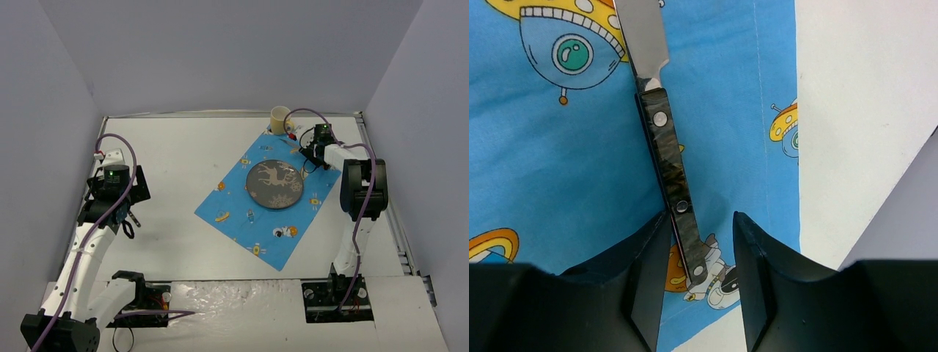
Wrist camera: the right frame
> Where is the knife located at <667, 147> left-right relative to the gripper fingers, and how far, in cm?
Left: 1.5 cm.
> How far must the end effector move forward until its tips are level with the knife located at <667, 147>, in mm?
12 mm.
